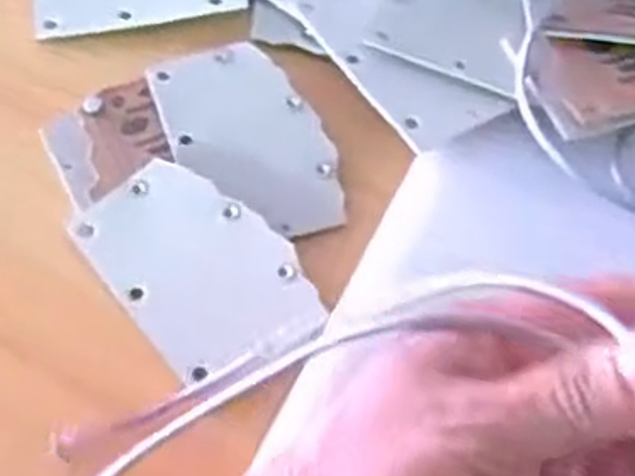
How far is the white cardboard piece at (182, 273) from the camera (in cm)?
37.2
